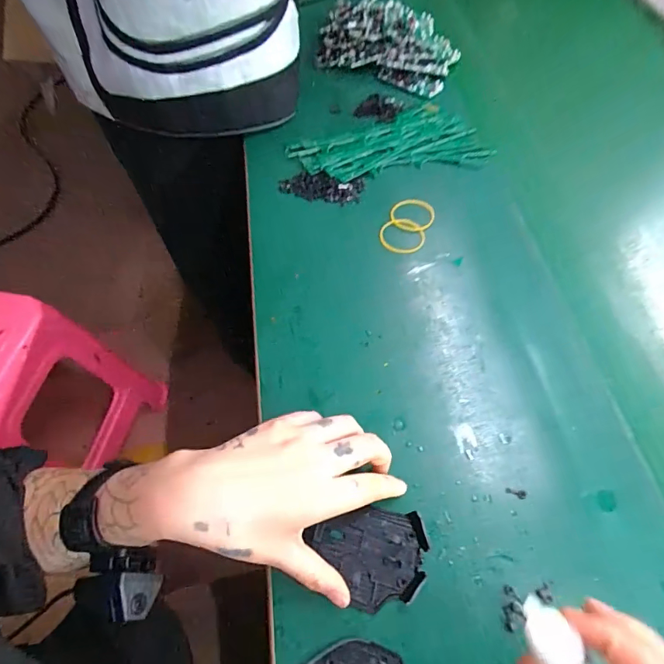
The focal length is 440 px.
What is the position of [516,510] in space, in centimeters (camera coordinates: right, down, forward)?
(13.7, 13.3, 32.7)

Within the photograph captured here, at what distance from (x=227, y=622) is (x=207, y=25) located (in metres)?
0.656

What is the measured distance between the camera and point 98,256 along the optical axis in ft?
4.962

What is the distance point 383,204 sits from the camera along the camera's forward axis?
499 mm

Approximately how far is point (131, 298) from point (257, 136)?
119.9 centimetres

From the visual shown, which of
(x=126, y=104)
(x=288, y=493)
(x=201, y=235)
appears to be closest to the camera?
(x=288, y=493)

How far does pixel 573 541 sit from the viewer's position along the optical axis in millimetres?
315

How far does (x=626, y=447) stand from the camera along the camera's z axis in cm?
35.0

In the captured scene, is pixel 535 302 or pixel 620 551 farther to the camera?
pixel 535 302

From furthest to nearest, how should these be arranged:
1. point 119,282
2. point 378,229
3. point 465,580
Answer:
point 119,282, point 378,229, point 465,580

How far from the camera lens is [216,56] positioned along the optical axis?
0.498m

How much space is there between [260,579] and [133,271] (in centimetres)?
131.0

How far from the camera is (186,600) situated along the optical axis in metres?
0.475

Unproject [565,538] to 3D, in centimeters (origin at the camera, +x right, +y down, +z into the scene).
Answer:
(16.8, 14.9, 31.6)

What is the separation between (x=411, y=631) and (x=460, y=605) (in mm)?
38

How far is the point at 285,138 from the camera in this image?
57.0cm

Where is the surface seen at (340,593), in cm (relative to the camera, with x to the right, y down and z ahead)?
(0.6, 17.2, 28.9)

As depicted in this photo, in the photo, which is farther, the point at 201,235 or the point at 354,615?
the point at 201,235

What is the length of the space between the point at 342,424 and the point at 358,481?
4.0 centimetres

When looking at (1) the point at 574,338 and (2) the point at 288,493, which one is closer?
(2) the point at 288,493

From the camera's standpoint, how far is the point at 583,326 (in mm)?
418

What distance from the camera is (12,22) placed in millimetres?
804

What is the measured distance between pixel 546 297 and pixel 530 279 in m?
0.024
